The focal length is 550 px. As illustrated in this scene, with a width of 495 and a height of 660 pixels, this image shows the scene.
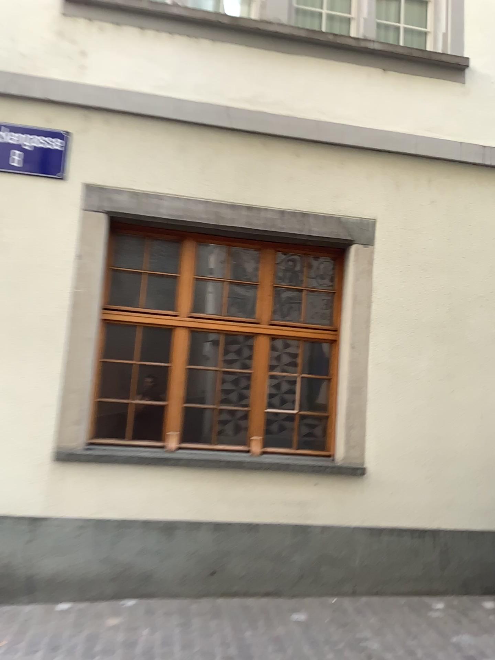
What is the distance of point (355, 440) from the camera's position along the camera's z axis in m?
4.56

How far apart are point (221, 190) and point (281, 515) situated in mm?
2655

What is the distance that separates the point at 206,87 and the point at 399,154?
5.82ft

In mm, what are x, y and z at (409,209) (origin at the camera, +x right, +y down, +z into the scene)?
(1417, -1047, 4863)

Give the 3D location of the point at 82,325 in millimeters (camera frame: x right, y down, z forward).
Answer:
(-1292, -25, 4309)

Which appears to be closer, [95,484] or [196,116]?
[95,484]

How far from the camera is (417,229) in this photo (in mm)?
4848

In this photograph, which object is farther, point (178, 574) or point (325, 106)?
point (325, 106)

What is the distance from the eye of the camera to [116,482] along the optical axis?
4168 mm

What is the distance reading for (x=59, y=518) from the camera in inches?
160

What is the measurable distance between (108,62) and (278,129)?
1.48 metres

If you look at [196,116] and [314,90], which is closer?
[196,116]

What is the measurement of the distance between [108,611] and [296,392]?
218cm

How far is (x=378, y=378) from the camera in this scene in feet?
15.1

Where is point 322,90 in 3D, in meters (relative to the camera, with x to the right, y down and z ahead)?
(0.66, -2.12, 4.95)

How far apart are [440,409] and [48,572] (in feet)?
10.9

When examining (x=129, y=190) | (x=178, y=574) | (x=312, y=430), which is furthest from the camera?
(x=312, y=430)

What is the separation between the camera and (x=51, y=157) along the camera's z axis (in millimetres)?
4336

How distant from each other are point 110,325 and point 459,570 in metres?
3.47

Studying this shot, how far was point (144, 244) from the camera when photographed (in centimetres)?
464

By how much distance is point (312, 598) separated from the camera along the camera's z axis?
421 cm

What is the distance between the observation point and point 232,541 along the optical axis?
425 centimetres

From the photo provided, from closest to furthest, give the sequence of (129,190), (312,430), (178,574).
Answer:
(178,574) < (129,190) < (312,430)
